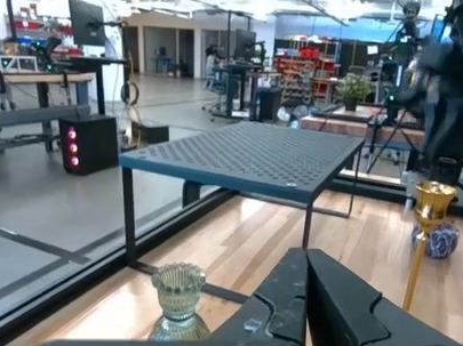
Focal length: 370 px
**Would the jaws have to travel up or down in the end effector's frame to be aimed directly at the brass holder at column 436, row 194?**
It's down.

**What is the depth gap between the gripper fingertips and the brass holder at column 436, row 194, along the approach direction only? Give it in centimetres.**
Around 17.5cm to go.

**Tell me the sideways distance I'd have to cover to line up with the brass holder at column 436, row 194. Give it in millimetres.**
That's 115mm right.

